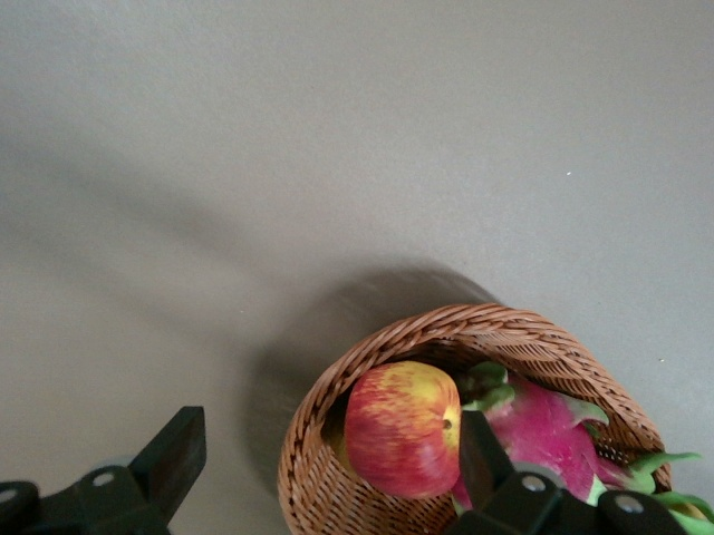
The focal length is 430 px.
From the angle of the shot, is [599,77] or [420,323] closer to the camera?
[420,323]

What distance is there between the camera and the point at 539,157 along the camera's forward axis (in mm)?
315

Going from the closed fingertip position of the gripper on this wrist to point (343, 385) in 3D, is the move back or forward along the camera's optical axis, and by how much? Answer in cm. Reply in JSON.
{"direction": "forward", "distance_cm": 10.0}

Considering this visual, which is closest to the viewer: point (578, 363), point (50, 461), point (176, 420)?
point (176, 420)

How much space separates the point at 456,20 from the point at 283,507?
339 mm

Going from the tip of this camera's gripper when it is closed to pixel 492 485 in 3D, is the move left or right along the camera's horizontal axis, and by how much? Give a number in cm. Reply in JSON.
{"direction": "right", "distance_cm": 4.5}

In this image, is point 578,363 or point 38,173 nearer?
point 38,173

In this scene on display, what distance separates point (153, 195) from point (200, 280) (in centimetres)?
6.2

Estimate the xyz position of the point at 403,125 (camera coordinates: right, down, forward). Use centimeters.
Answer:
(2.9, -9.9, 29.0)

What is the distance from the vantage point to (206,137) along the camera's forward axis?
10.63 inches

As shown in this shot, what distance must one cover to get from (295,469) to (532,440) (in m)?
0.150

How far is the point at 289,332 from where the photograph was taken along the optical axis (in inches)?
12.54

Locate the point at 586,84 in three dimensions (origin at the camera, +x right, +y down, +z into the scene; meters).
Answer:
(0.160, -0.134, 0.305)

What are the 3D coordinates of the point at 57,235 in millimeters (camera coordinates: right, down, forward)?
(-191, -23, 270)

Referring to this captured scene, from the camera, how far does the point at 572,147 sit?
1.040 ft

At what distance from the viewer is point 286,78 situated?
0.268 metres

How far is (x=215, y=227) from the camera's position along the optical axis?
0.287m

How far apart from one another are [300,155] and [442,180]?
100 mm

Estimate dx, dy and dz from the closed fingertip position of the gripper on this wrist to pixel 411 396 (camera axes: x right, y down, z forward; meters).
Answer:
(0.037, 0.002, 0.060)

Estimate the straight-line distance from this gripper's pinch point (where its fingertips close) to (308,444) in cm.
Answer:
12.8

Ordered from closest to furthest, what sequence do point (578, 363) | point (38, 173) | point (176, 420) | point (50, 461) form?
point (176, 420), point (38, 173), point (578, 363), point (50, 461)

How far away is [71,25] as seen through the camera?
0.240 m

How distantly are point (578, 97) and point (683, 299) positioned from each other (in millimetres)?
210

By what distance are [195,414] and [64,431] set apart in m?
0.240

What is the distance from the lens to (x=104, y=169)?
10.40 inches

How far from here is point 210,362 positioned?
0.314 m

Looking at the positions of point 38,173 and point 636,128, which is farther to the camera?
point 636,128
